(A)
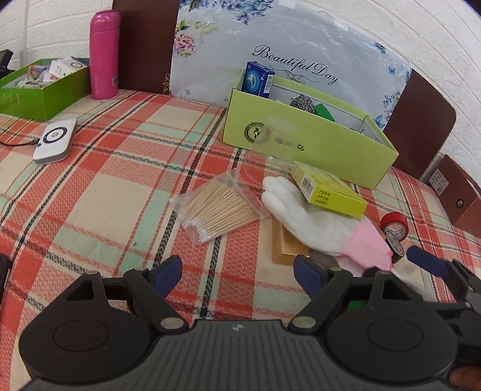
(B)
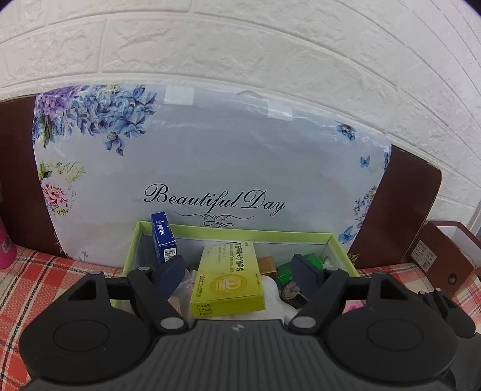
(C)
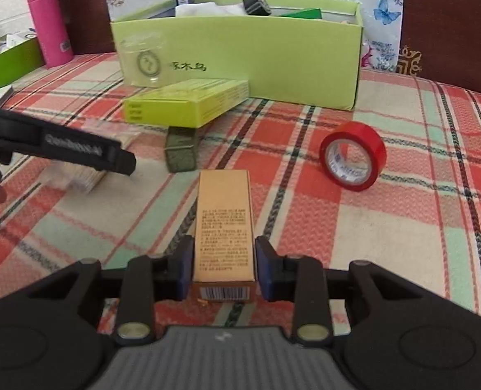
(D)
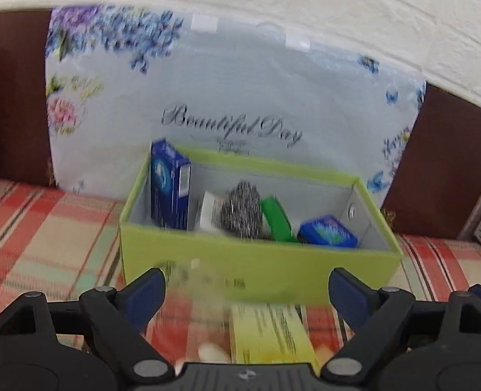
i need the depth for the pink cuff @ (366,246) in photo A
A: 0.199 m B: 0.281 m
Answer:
A
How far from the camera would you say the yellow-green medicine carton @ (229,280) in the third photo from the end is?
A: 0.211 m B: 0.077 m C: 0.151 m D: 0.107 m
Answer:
A
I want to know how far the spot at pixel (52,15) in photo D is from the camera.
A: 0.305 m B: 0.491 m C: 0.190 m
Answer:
A
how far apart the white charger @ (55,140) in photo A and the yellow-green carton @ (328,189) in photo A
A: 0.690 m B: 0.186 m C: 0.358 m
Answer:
C
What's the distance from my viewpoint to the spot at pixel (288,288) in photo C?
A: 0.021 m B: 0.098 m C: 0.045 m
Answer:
B
